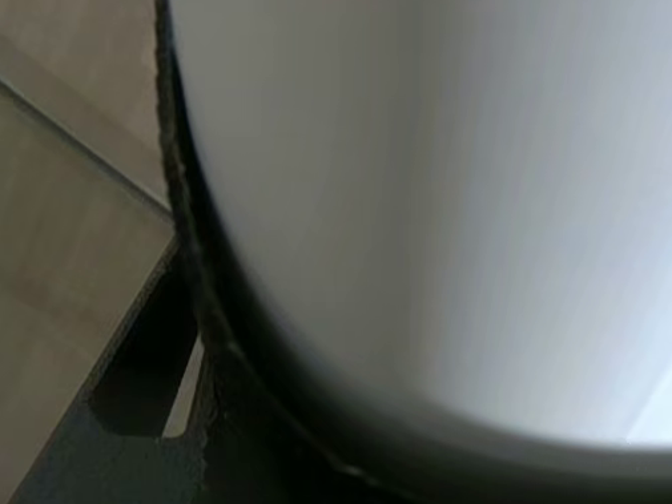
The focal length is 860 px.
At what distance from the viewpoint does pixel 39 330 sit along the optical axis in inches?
33.73

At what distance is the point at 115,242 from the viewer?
2.486 ft

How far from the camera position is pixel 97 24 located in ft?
2.157

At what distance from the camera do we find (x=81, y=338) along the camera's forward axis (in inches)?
33.09

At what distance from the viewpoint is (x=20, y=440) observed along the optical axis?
0.963 m
